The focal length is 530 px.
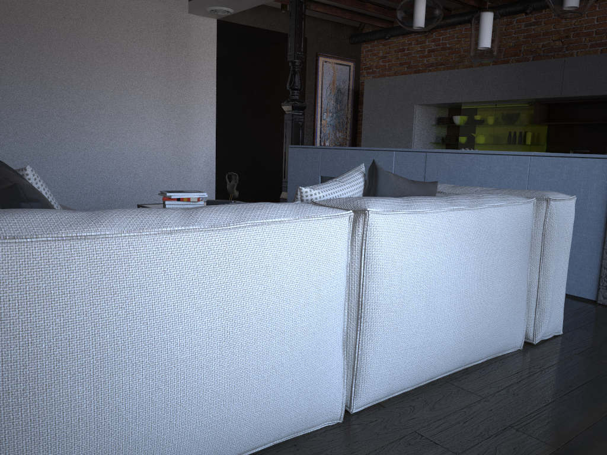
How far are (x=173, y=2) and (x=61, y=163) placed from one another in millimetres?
2366

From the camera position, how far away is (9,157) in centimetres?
552

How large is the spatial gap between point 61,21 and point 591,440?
6.07 metres

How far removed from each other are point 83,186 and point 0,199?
192 inches

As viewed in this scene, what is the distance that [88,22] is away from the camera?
19.1 ft

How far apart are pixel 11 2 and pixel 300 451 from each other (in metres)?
5.69

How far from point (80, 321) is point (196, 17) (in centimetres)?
630

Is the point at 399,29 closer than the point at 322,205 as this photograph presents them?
No

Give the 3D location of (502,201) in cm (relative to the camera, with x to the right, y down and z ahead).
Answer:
(79, -12, 207)

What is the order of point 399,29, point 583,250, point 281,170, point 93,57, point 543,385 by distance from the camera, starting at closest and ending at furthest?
point 543,385 → point 583,250 → point 93,57 → point 399,29 → point 281,170

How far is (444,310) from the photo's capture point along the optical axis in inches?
70.0

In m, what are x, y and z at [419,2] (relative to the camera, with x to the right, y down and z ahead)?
(0.86, -1.69, 3.88)

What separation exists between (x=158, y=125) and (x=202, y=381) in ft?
18.8

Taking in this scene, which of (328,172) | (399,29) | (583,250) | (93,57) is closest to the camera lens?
(583,250)

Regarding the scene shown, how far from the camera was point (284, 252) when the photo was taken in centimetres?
136

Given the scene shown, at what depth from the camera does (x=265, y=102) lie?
8.64m

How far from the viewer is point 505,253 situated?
6.60 ft

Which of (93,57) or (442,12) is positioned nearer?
(442,12)

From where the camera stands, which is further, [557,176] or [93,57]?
[93,57]

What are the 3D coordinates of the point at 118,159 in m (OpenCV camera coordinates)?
(-2.20, -0.85, 6.23)

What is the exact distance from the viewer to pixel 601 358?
218 cm

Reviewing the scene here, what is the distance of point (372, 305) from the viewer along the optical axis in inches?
63.2

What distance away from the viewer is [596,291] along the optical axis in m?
3.00
